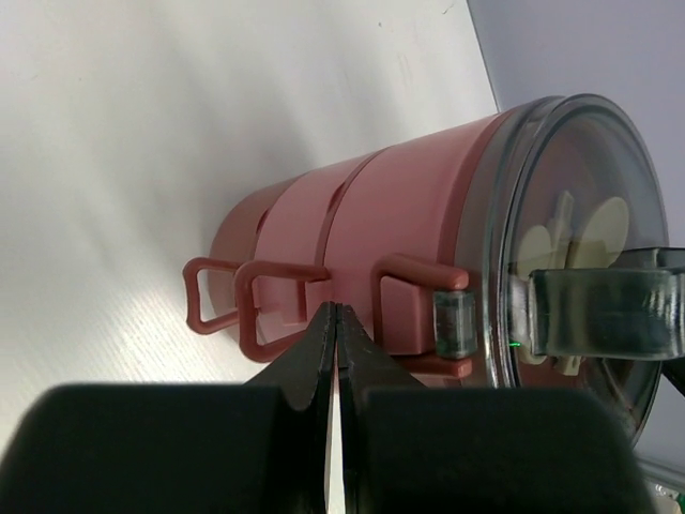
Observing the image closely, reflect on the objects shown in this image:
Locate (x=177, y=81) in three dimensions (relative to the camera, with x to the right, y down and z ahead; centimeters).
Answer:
(-11.9, -12.7, 29.4)

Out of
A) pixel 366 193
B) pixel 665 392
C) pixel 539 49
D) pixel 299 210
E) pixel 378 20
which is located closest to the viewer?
pixel 366 193

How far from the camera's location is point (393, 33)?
1.383 ft

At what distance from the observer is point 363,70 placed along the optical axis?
398 millimetres

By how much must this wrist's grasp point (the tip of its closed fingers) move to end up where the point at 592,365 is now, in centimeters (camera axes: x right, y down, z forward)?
(10.7, 2.5, 2.5)

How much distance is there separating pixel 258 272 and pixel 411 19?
38.9 centimetres

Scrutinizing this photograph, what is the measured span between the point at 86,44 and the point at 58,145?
6.7 centimetres

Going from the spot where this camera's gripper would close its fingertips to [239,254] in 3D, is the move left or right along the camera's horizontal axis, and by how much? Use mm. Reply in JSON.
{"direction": "left", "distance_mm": 60}

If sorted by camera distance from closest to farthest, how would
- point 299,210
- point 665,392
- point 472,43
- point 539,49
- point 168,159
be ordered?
point 299,210 < point 168,159 < point 472,43 < point 539,49 < point 665,392

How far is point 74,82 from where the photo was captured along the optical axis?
0.844 feet

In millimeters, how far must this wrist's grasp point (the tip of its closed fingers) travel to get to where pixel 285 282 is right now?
39

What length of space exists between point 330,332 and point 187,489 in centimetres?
8.5

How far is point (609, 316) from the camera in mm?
112

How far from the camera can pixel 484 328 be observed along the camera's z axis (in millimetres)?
113

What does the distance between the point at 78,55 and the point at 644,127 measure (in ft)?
1.923

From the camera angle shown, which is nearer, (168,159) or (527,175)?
(527,175)

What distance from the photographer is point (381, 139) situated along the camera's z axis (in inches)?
16.27

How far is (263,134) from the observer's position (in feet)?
1.102

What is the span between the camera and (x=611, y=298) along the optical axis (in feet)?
0.365

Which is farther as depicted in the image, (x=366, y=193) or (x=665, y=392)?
(x=665, y=392)

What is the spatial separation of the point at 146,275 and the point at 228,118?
13.2 cm

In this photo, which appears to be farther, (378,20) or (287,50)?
(378,20)

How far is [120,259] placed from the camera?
0.897 feet

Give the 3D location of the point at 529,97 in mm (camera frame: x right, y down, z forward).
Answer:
(259, -228, 578)

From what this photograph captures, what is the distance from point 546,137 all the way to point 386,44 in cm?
33.8

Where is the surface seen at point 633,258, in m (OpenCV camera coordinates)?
(0.122, -0.001, 0.175)

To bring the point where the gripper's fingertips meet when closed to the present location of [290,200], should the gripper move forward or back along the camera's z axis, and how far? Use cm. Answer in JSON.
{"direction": "forward", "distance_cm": 6.8}
